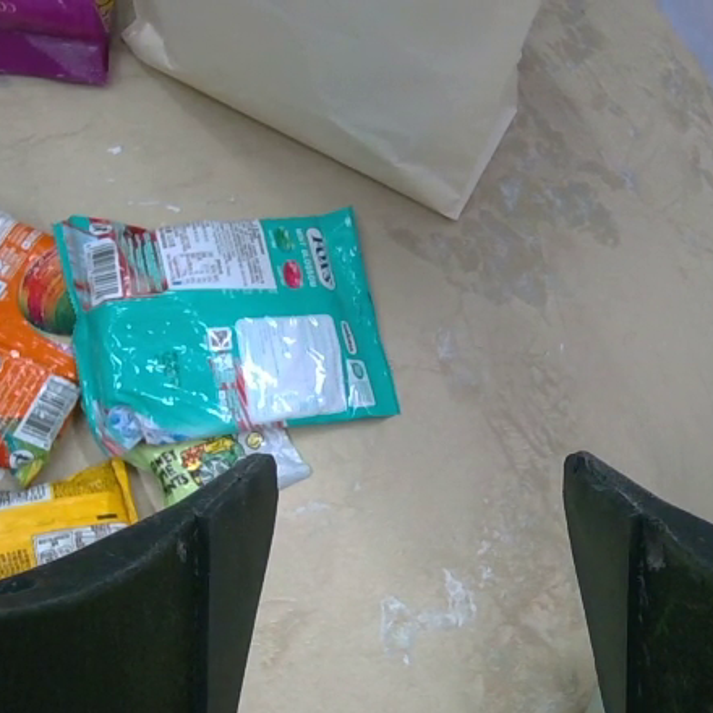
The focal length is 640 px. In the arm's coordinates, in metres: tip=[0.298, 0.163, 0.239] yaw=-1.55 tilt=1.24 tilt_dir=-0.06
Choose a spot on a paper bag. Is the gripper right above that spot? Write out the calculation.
Paper bag: pixel (401, 88)
Where the gripper would land: (331, 554)
Gap right in the picture ≈ 0.018 m
Gap up in the picture ≈ 0.245 m
Picture right, in the arm's axes = (cos(yaw), sin(yaw)) = (cos(-1.55), sin(-1.55)) = (0.021, -1.000)
Picture up, in the arm's axes = (-sin(yaw), cos(yaw)) = (1.000, 0.021)
Move = gap right × picture right + gap up × picture up = 0.018 × (0.021, -1.000) + 0.245 × (1.000, 0.021) = (0.245, -0.013) m
Goal = tip + move = (0.298, 0.163) + (0.245, -0.013) = (0.543, 0.150) m
Length of the move = √(0.245² + (-0.013)²) = 0.245 m
Lined up (within 0.02 m)? 0.245 ≥ 0.02, so no
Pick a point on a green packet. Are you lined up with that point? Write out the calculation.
Green packet: pixel (183, 469)
Where the gripper would land: (331, 554)
Gap right in the picture ≈ -0.082 m
Gap up in the picture ≈ 0.041 m
Picture right, in the arm's axes = (cos(yaw), sin(yaw)) = (cos(-1.55), sin(-1.55)) = (0.021, -1.000)
Picture up, in the arm's axes = (-sin(yaw), cos(yaw)) = (1.000, 0.021)
Move = gap right × picture right + gap up × picture up = -0.082 × (0.021, -1.000) + 0.041 × (1.000, 0.021) = (0.039, 0.083) m
Goal = tip + move = (0.298, 0.163) + (0.039, 0.083) = (0.337, 0.246) m
Length of the move = √(0.039² + 0.083²) = 0.092 m
Lined up (within 0.02 m)? 0.092 ≥ 0.02, so no
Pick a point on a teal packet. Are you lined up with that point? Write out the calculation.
Teal packet: pixel (221, 328)
Where the gripper would land: (331, 554)
Gap right in the picture ≈ -0.069 m
Gap up in the picture ≈ 0.115 m
Picture right, in the arm's axes = (cos(yaw), sin(yaw)) = (cos(-1.55), sin(-1.55)) = (0.021, -1.000)
Picture up, in the arm's axes = (-sin(yaw), cos(yaw)) = (1.000, 0.021)
Move = gap right × picture right + gap up × picture up = -0.069 × (0.021, -1.000) + 0.115 × (1.000, 0.021) = (0.114, 0.071) m
Goal = tip + move = (0.298, 0.163) + (0.114, 0.071) = (0.412, 0.234) m
Length of the move = √(0.114² + 0.071²) = 0.134 m
Lined up (within 0.02 m)? 0.134 ≥ 0.02, so no
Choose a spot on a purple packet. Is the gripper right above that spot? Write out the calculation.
Purple packet: pixel (47, 39)
Where the gripper would land: (331, 554)
Gap right in the picture ≈ -0.190 m
Gap up in the picture ≈ 0.298 m
Picture right, in the arm's axes = (cos(yaw), sin(yaw)) = (cos(-1.55), sin(-1.55)) = (0.021, -1.000)
Picture up, in the arm's axes = (-sin(yaw), cos(yaw)) = (1.000, 0.021)
Move = gap right × picture right + gap up × picture up = -0.190 × (0.021, -1.000) + 0.298 × (1.000, 0.021) = (0.294, 0.196) m
Goal = tip + move = (0.298, 0.163) + (0.294, 0.196) = (0.592, 0.359) m
Length of the move = √(0.294² + 0.196²) = 0.353 m
Lined up (within 0.02 m)? 0.353 ≥ 0.02, so no
